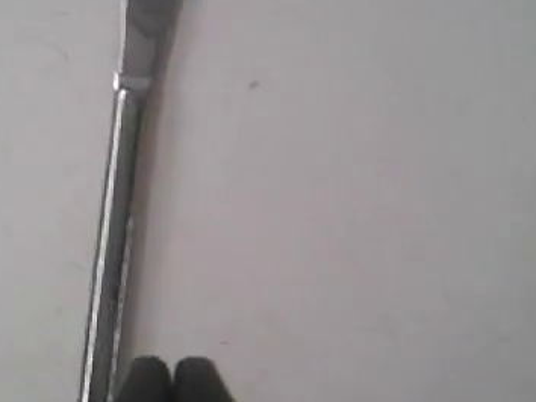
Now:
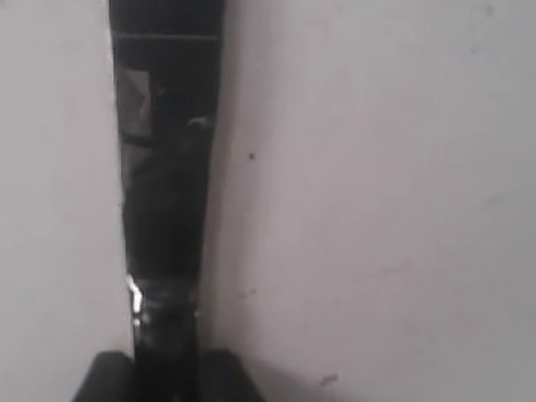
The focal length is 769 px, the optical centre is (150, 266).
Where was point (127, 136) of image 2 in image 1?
out of view
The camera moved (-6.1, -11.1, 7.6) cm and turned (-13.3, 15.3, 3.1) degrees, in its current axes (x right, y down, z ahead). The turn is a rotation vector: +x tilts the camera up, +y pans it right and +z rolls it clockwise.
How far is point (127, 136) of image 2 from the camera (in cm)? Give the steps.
Match in image 1: out of view, so can't triangulate
Estimated depth ≈ 11.0 cm
